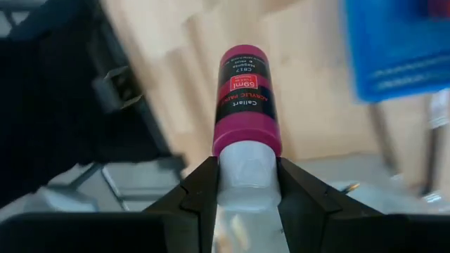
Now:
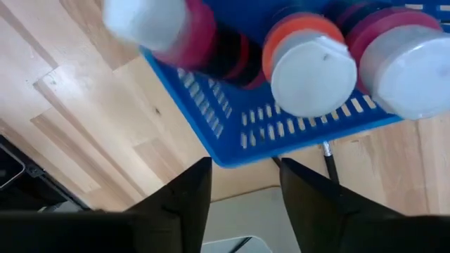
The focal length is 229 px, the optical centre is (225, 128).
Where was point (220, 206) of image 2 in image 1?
[307, 164]
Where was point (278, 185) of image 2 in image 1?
[370, 153]
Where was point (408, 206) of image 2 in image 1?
out of view
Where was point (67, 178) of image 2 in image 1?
[165, 118]
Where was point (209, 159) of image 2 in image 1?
on the gripper
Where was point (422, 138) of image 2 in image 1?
out of view
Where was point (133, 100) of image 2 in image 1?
[265, 47]
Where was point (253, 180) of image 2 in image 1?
[346, 144]
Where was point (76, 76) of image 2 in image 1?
[223, 19]
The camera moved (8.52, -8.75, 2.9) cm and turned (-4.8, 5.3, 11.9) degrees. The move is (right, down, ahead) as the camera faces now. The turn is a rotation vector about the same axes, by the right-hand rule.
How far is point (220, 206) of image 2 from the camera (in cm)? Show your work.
Match in image 1: (307, 164)
Lens distortion: small
With the camera's turn undone = (307, 164) rotated by (4.8, -5.3, -11.9) degrees = (287, 129)
Parallax in y = 129 - 206 = -77 px
Pixels from centre = 129 - 128 = 1 px
Depth = (focal length * move down - pixels from centre * move ahead) / parallax = (229 * (-8.75) - 1 * 2.9) / (-77) = (-2003.75 - 2.9) / (-77) = -2006.65 / (-77) = 26.1 cm
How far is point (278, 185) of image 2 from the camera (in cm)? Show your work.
Match in image 1: (370, 153)
Lens distortion: small
With the camera's turn undone = (370, 153) rotated by (4.8, -5.3, -11.9) degrees = (342, 106)
Parallax in y = 106 - 185 = -79 px
Pixels from centre = 106 - 128 = -22 px
Depth = (focal length * move down - pixels from centre * move ahead) / parallax = (229 * (-8.75) - (-22) * 2.9) / (-79) = (-2003.75 - (-63.8)) / (-79) = -1939.95 / (-79) = 24.6 cm
